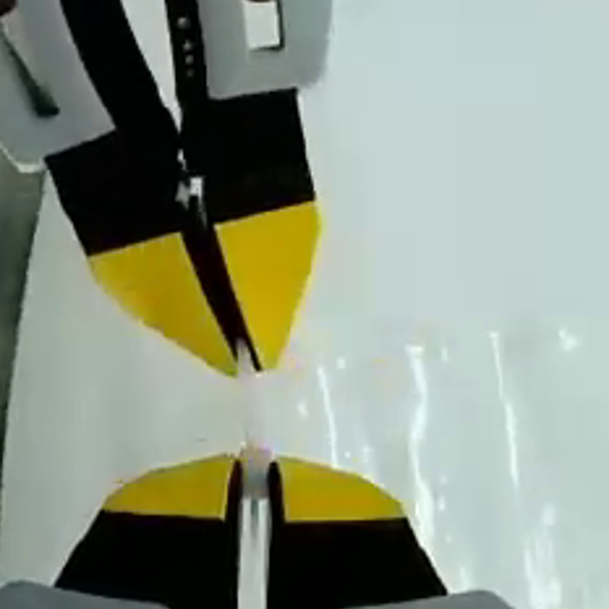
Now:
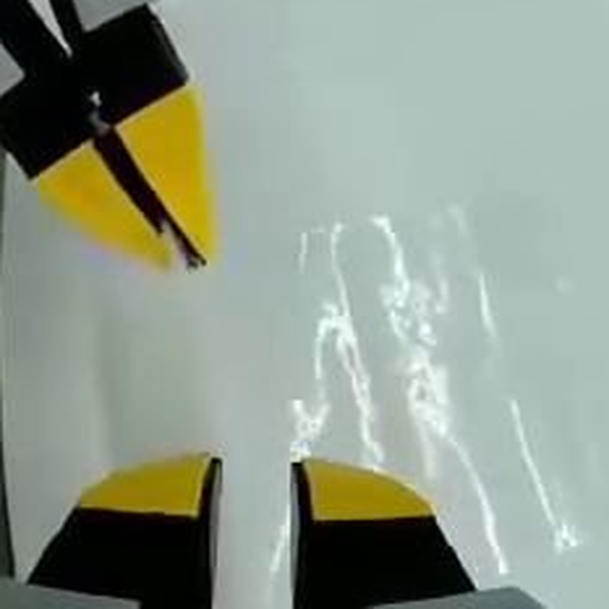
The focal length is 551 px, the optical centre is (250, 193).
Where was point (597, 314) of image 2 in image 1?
[605, 466]
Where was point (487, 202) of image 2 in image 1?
[540, 329]
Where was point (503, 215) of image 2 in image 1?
[550, 347]
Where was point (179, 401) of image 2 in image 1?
hidden
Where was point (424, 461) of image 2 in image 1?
hidden
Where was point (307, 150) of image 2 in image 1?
[378, 228]
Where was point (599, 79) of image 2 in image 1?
out of view
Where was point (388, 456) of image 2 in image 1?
hidden
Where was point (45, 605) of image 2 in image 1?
on the gripper
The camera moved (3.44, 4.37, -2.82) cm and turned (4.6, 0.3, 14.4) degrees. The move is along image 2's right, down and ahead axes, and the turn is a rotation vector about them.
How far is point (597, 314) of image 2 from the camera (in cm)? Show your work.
In image 1: (605, 466)
Lens distortion: too large to triangulate
Estimated depth ≈ 22.3 cm
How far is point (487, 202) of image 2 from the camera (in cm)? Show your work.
In image 1: (540, 329)
Lens distortion: too large to triangulate
Estimated depth ≈ 26.0 cm
